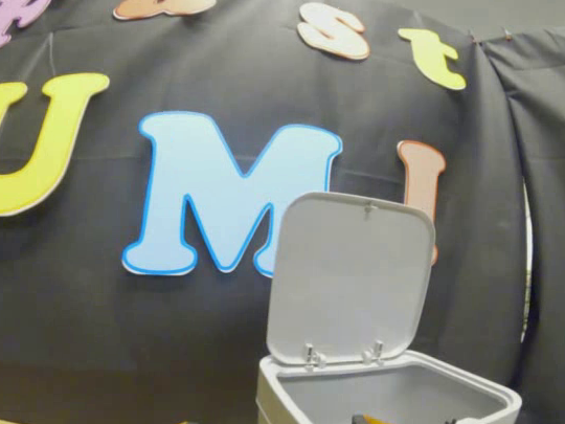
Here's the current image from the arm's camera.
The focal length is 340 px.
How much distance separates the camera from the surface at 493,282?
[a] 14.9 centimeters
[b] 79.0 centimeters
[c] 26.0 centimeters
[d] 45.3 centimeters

[b]

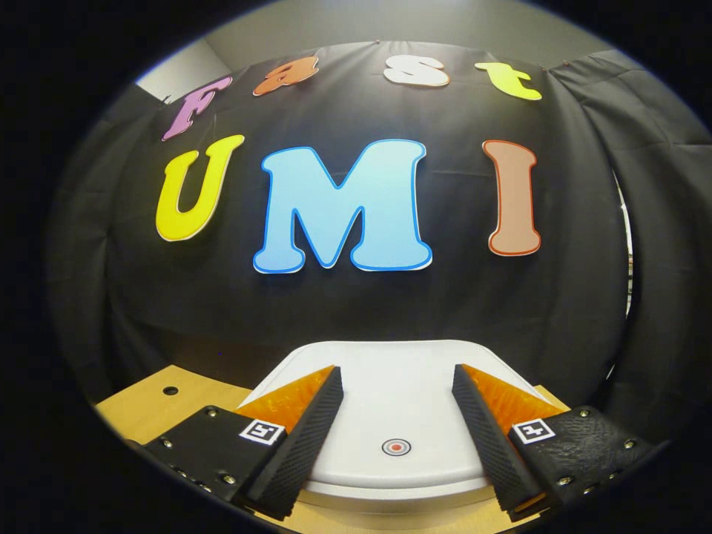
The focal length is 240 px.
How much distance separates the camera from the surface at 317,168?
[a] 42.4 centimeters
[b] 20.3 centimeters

[a]

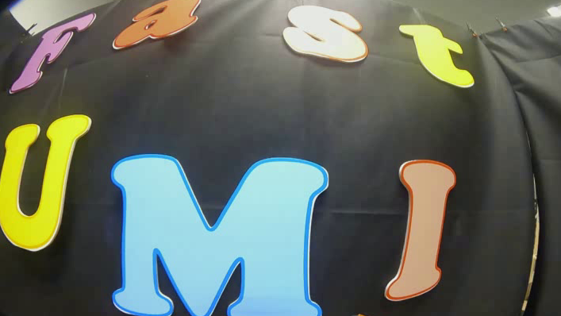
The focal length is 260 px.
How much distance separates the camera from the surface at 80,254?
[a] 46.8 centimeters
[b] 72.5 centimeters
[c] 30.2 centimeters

[c]

